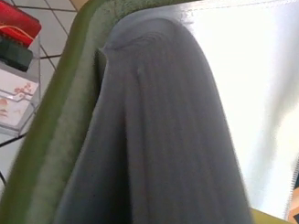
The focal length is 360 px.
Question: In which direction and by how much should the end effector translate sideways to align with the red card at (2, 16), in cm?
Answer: Left: 14.6 centimeters

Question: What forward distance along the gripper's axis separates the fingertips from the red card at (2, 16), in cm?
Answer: 31.7 centimeters

